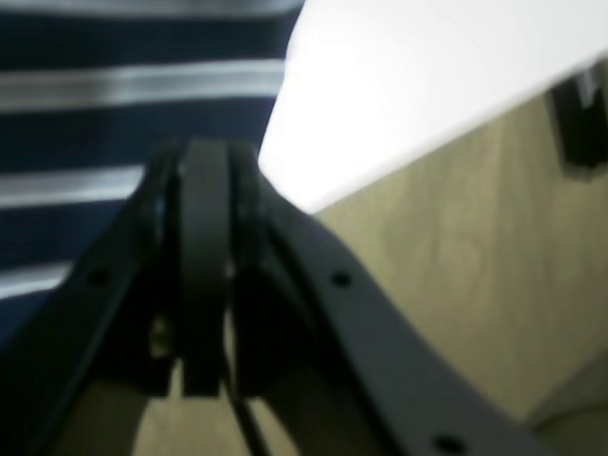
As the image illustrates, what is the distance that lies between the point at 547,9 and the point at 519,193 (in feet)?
3.10

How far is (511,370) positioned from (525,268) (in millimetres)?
219

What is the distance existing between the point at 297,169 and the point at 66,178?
69 millimetres

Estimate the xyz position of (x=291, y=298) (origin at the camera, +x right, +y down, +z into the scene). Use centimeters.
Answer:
(-0.2, 1.0, 8.2)

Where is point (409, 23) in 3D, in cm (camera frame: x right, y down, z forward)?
(3.0, -6.1, 18.1)

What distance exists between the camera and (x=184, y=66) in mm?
162

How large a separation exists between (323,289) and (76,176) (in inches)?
4.23

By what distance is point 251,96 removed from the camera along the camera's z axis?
0.562 feet

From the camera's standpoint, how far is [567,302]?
122.0 centimetres

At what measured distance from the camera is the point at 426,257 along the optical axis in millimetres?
1068

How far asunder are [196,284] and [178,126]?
0.09m

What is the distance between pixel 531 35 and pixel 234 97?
9.7 centimetres

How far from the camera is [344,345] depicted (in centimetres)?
7.0

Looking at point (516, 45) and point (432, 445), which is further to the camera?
point (516, 45)

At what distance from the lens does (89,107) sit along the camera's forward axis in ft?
0.51

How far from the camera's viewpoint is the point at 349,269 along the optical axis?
0.08m

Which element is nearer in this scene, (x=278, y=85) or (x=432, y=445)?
(x=432, y=445)

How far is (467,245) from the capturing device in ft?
3.58

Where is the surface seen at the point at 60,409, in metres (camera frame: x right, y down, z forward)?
(-0.025, 0.019, 0.057)

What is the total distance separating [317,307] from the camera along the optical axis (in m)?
0.08
